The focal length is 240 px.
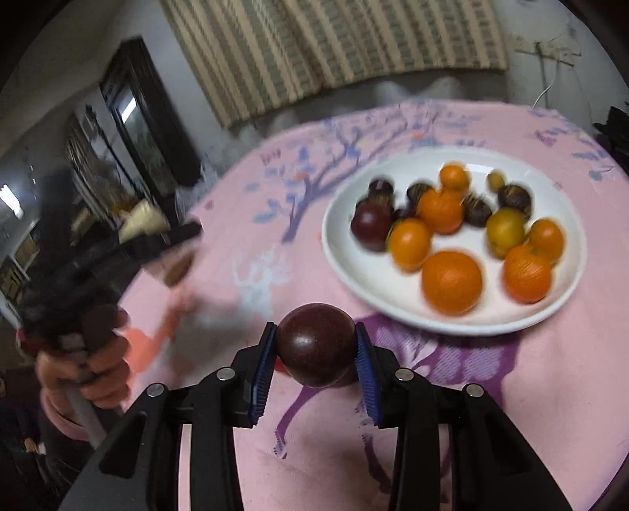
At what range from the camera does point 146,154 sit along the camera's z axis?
1.265 meters

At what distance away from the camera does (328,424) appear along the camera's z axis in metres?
0.137

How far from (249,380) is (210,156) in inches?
67.42

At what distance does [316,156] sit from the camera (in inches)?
17.41

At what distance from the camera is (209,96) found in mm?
976

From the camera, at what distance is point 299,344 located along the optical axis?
4.04 inches

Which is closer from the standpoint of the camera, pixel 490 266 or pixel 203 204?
pixel 490 266

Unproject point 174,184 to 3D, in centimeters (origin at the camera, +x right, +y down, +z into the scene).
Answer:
(-99.0, -58.2, 141.8)

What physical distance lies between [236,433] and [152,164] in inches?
72.40

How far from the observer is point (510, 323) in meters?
0.098

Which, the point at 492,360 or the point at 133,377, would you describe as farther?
the point at 133,377

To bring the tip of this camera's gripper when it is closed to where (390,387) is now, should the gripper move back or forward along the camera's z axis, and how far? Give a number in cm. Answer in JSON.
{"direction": "back", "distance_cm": 5.4}

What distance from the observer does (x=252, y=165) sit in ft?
1.811

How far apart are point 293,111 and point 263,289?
1.109m

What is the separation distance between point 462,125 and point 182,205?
4.161 ft

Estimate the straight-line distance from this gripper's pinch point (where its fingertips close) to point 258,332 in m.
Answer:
0.102

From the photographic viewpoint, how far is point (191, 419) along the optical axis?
0.062 metres

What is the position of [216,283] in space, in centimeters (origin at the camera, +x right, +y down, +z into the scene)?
(-12.4, 2.0, 28.5)

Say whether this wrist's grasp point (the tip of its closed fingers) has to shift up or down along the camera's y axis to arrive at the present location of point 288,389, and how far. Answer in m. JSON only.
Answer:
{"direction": "down", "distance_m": 0.055}

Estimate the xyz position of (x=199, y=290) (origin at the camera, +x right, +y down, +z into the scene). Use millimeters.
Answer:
(-150, 29, 288)

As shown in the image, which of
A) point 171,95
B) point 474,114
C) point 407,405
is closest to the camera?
point 407,405

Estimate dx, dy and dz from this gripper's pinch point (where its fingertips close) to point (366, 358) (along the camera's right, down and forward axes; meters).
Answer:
(0.020, 0.001, -0.035)

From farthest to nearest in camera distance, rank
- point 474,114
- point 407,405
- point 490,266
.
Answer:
1. point 474,114
2. point 490,266
3. point 407,405

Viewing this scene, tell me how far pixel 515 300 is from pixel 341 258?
144 millimetres

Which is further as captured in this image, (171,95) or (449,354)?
(171,95)

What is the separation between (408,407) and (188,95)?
170.4 cm

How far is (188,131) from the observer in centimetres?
128.6
